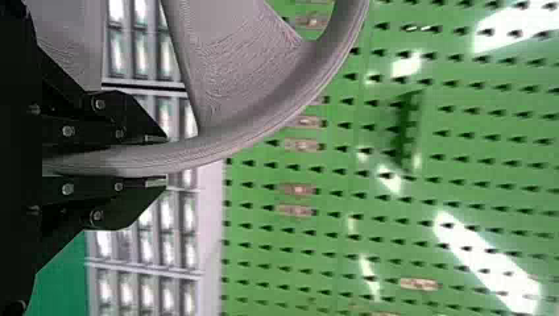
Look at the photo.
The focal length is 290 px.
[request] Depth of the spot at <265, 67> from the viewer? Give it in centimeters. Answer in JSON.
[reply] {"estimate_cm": 16.1}
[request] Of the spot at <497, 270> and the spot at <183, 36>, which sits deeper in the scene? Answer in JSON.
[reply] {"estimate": "spot at <497, 270>"}
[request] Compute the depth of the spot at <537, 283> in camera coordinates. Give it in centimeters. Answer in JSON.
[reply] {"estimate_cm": 62.6}
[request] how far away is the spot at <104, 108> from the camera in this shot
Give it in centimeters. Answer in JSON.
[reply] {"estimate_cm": 11.2}
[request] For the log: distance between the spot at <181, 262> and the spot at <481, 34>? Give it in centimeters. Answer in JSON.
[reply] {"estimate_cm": 72.4}
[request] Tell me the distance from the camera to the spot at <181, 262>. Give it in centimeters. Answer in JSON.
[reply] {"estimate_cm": 52.4}
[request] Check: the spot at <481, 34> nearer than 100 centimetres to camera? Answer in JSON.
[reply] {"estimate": true}
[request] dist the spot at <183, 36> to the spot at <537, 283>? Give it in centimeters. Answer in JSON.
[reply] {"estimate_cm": 85.5}
